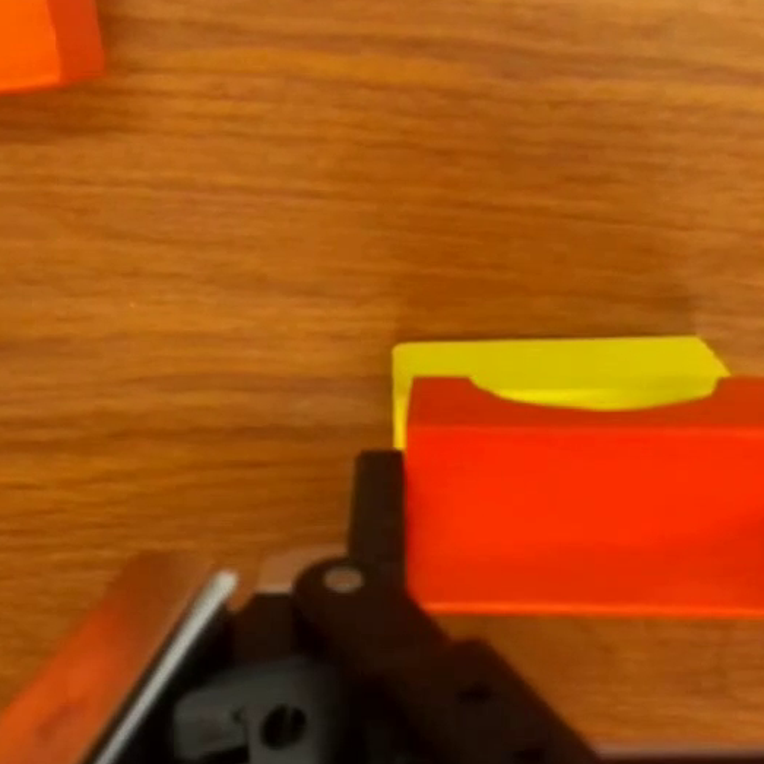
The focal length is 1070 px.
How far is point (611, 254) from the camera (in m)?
0.206
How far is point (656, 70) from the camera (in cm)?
19.3
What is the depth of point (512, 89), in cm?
19.3
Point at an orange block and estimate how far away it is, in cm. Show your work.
Position in the image: (583, 510)
Edges: (617, 411), (617, 612)
Size in pixels = 612 - 411 = 201 px
Actual size ≈ 3.0 cm
Distance = focal length × actual size / size in pixels = 1070 × 3.0 / 201 = 16.0 cm
